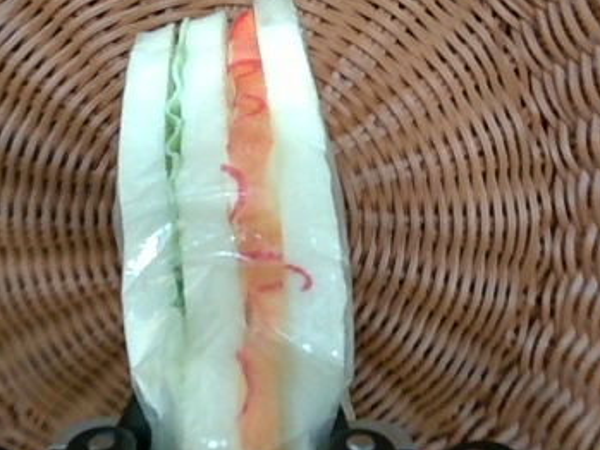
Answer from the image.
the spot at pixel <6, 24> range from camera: 214 mm
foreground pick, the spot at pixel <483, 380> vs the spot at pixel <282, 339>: the spot at pixel <282, 339>
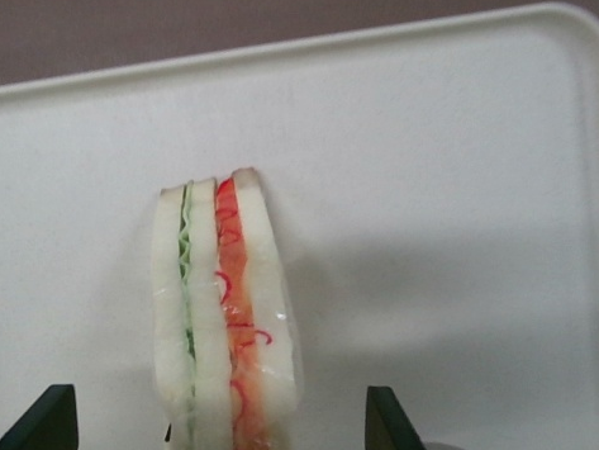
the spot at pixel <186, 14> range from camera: 224 mm
